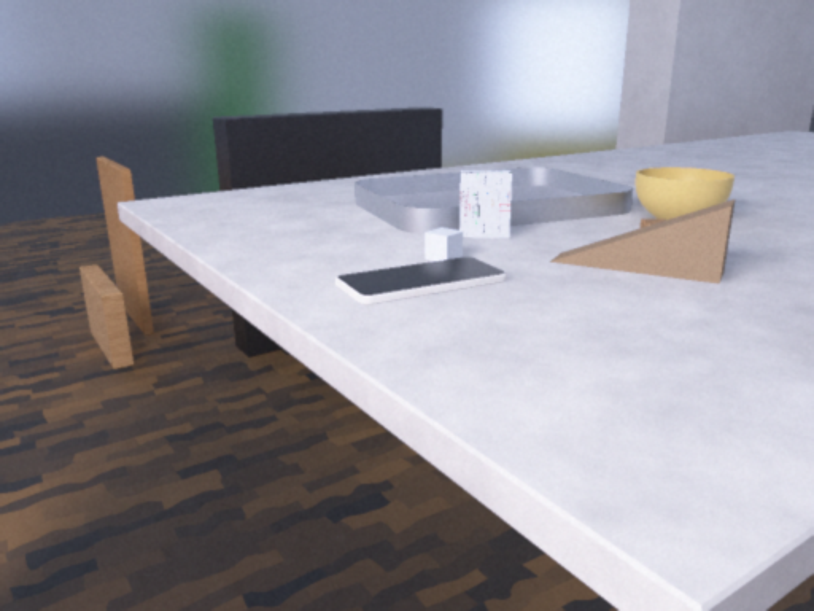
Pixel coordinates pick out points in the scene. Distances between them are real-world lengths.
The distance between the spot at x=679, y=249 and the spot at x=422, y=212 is 31.3 cm.
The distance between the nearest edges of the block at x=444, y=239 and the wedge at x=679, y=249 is 9.2 cm.
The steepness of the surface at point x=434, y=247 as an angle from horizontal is 90°.
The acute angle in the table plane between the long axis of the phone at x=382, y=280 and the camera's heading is 64°.
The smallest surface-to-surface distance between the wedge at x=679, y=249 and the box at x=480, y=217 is 8.3 cm.
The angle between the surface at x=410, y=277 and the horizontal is 0°.
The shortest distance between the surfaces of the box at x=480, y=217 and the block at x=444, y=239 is 7.6 cm.
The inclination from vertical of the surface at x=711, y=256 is 0°.
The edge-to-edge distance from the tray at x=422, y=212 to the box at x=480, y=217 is 1.5 cm.
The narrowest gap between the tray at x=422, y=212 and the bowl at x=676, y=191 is 1.0 cm.
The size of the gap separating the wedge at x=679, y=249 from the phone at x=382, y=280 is 7.5 cm.
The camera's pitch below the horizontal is 19°.
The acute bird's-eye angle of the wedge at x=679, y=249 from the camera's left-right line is 29°.
